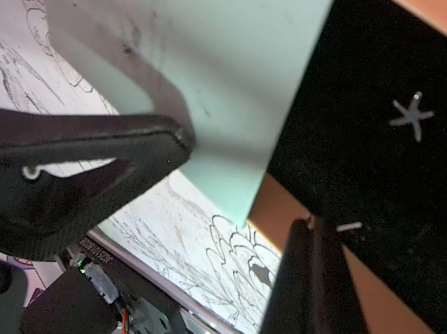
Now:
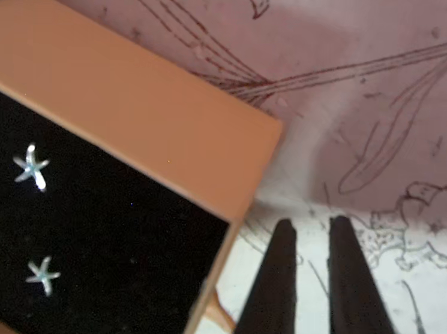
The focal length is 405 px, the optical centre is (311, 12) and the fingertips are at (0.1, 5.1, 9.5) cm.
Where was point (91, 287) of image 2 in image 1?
[446, 240]
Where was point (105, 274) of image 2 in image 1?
out of view
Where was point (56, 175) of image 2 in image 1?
[438, 131]
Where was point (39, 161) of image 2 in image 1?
[422, 111]
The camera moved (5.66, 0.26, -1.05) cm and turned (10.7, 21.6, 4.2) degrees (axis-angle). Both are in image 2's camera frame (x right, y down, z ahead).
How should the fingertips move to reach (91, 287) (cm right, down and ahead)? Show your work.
Match in image 1: (446, 240)
Lens distortion: small
With the camera's turn undone = (446, 240) rotated by (-10.7, -21.6, -4.2) degrees = (315, 328)
Shift in x = 315 − 91 = 224 px
Pixels from centre = 315 − 311 = 4 px
Depth = (focal length × move right − pixels from centre × move ahead) ÷ shift = (405 × 5.66 − 4 × (-1.05)) ÷ 224 = (2292.3 − (-4.2)) ÷ 224 = 2296.5 ÷ 224 = 10.3 cm
Right of the camera ≈ -5.6 cm
Down from the camera ≈ 6.6 cm
From the fingertips = (right, down, depth) − fingertips = (-5.6, 6.6, 10.3) − (0.1, 5.1, 9.5) = (-5.7, 1.5, 0.8) cm
If I closed now, would that point be between the fingertips? no
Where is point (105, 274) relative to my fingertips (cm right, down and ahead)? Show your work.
Match in image 1: out of view, so can't triangulate
Depth by eye ≈ 9.8 cm
Right of the camera ≈ -5.0 cm
Down from the camera ≈ 5.9 cm
From the fingertips = (right, down, depth) − fingertips = (-5.0, 5.9, 9.8) − (0.1, 5.1, 9.5) = (-5.1, 0.8, 0.3) cm
If I closed now, would that point be between the fingertips? no
